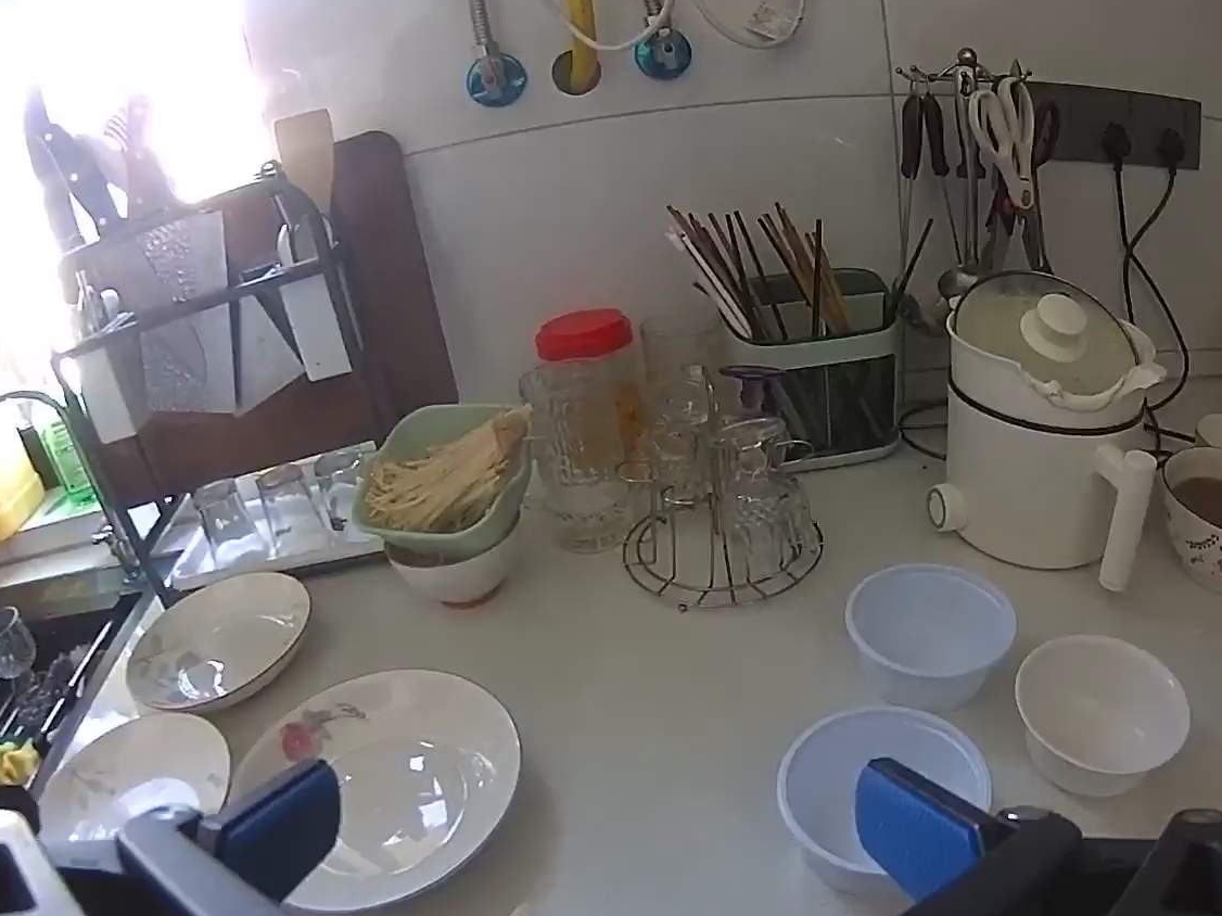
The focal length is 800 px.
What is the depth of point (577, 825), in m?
0.474
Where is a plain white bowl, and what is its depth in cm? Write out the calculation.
Pixel: (456, 585)
Edge pixels: (404, 579), (512, 560)
Size in pixels = sqrt((512 - 404)^2 + (579 - 560)^2) = 110 px
Real size: about 9.0 cm
Depth = focal length * real size / size in pixels = 800 * 9.0 / 110 = 65.5 cm
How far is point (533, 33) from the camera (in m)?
0.625
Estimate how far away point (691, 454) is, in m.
0.674
